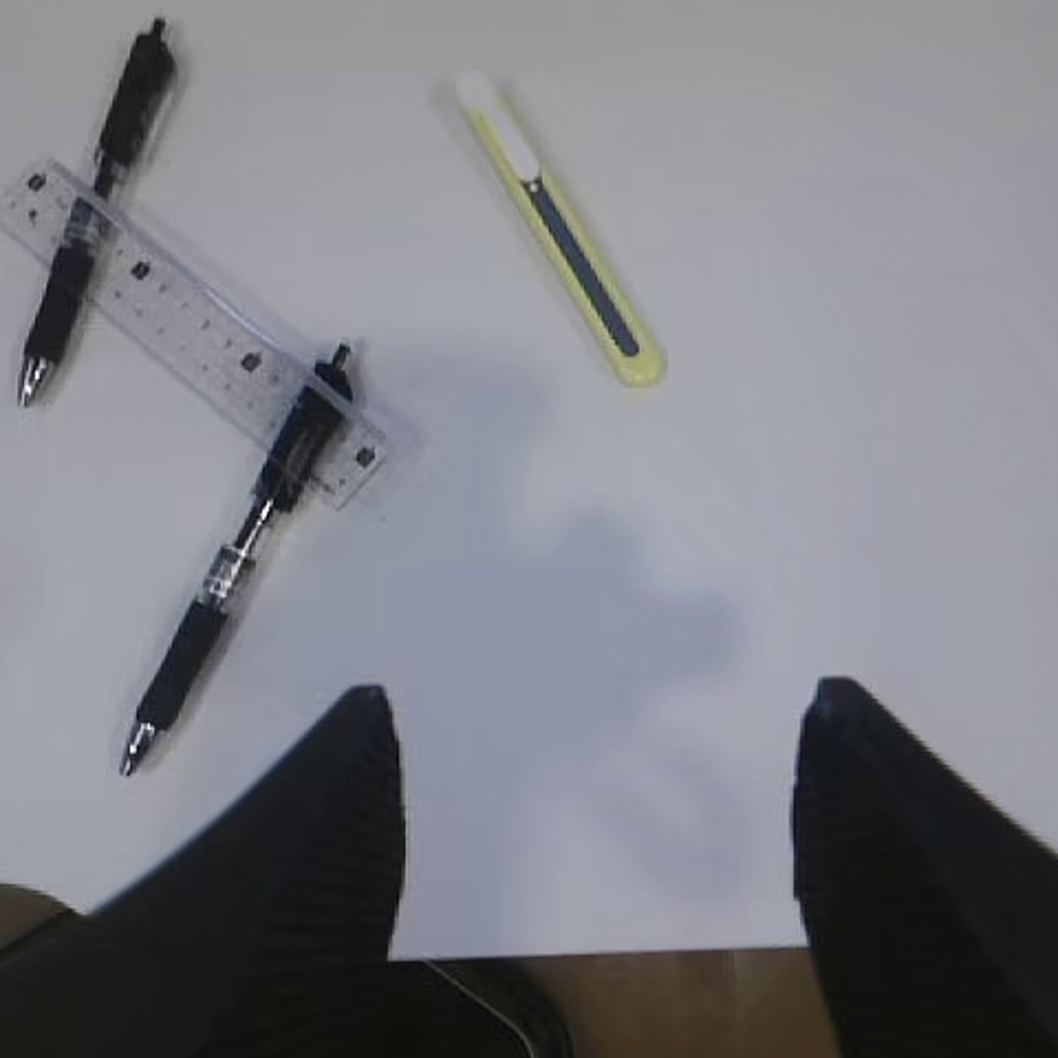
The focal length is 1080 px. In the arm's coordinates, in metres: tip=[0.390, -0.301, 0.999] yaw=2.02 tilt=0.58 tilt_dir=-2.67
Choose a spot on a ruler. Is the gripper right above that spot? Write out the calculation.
Ruler: pixel (203, 331)
Where the gripper would land: (588, 676)
Offset right in the image ≈ -0.123 m
Offset up in the image ≈ 0.113 m
Image right, in the arm's axes = (cos(yaw), sin(yaw)) = (cos(2.02), sin(2.02)) = (-0.434, 0.901)
Image up, in the arm's axes = (-sin(yaw), cos(yaw)) = (-0.901, -0.434)
Move = offset right × image right + offset up × image up = -0.123 × (-0.434, 0.901) + 0.113 × (-0.901, -0.434) = (-0.048, -0.160) m
Target = tip + move = (0.390, -0.301) + (-0.048, -0.160) = (0.342, -0.461) m
Length of the move = √((-0.048)² + (-0.160)²) = 0.167 m
Lined up (within 0.02 m)? 0.167 ≥ 0.02, so no
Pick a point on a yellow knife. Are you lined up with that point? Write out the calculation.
Yellow knife: pixel (558, 232)
Where the gripper would land: (588, 676)
Offset right in the image ≈ -0.008 m
Offset up in the image ≈ 0.148 m
Image right, in the arm's axes = (cos(yaw), sin(yaw)) = (cos(2.02), sin(2.02)) = (-0.434, 0.901)
Image up, in the arm's axes = (-sin(yaw), cos(yaw)) = (-0.901, -0.434)
Move = offset right × image right + offset up × image up = -0.008 × (-0.434, 0.901) + 0.148 × (-0.901, -0.434) = (-0.130, -0.071) m
Target = tip + move = (0.390, -0.301) + (-0.130, -0.071) = (0.260, -0.372) m
Length of the move = √((-0.130)² + (-0.071)²) = 0.148 m
Lined up (within 0.02 m)? 0.148 ≥ 0.02, so no
